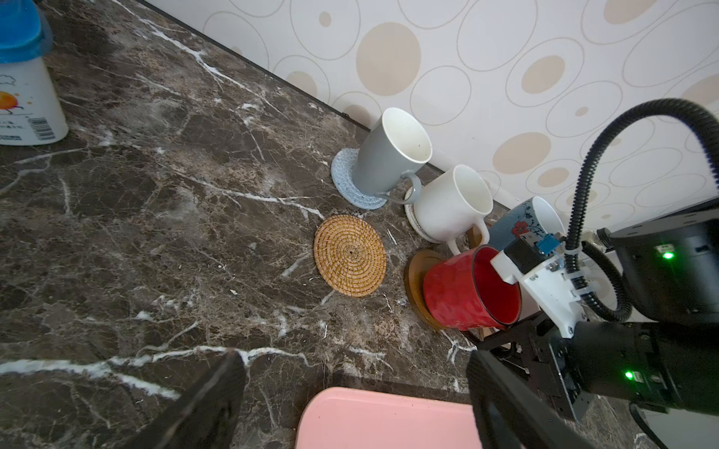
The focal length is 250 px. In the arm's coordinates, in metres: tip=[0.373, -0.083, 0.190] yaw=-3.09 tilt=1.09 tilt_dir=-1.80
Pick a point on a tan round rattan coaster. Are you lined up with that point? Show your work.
Tan round rattan coaster: pixel (350, 257)
Going straight down, the gripper lands at: (258, 384)
Offset right in the picture ≈ 0.088 m
Offset up in the picture ≈ 0.132 m
Picture right, in the arm's axes = (cos(yaw), sin(yaw)) = (cos(-3.09), sin(-3.09)) = (-0.999, -0.052)
Picture up, in the arm's axes = (-sin(yaw), cos(yaw)) = (0.052, -0.999)
Move = offset right × picture right + offset up × picture up = 0.088 × (-0.999, -0.052) + 0.132 × (0.052, -0.999) = (-0.081, -0.136) m
Goal = tip + move = (0.373, -0.083) + (-0.081, -0.136) = (0.292, -0.219) m
Distance to move = √((-0.081)² + (-0.136)²) = 0.158 m
Lined up (within 0.02 m)? 0.158 ≥ 0.02, so no
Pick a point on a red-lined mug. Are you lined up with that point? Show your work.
Red-lined mug: pixel (470, 298)
Going straight down, the gripper lands at: (258, 384)
Offset right in the picture ≈ 0.197 m
Offset up in the picture ≈ 0.076 m
Picture right, in the arm's axes = (cos(yaw), sin(yaw)) = (cos(-3.09), sin(-3.09)) = (-0.999, -0.052)
Picture up, in the arm's axes = (-sin(yaw), cos(yaw)) = (0.052, -0.999)
Move = offset right × picture right + offset up × picture up = 0.197 × (-0.999, -0.052) + 0.076 × (0.052, -0.999) = (-0.193, -0.086) m
Goal = tip + move = (0.373, -0.083) + (-0.193, -0.086) = (0.180, -0.169) m
Distance to move = √((-0.193)² + (-0.086)²) = 0.211 m
Lined up (within 0.02 m)? 0.211 ≥ 0.02, so no
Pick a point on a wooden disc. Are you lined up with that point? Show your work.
Wooden disc: pixel (415, 273)
Going straight down, the gripper lands at: (258, 384)
Offset right in the picture ≈ 0.191 m
Offset up in the picture ≈ 0.128 m
Picture right, in the arm's axes = (cos(yaw), sin(yaw)) = (cos(-3.09), sin(-3.09)) = (-0.999, -0.052)
Picture up, in the arm's axes = (-sin(yaw), cos(yaw)) = (0.052, -0.999)
Move = offset right × picture right + offset up × picture up = 0.191 × (-0.999, -0.052) + 0.128 × (0.052, -0.999) = (-0.184, -0.138) m
Goal = tip + move = (0.373, -0.083) + (-0.184, -0.138) = (0.189, -0.221) m
Distance to move = √((-0.184)² + (-0.138)²) = 0.230 m
Lined up (within 0.02 m)? 0.230 ≥ 0.02, so no
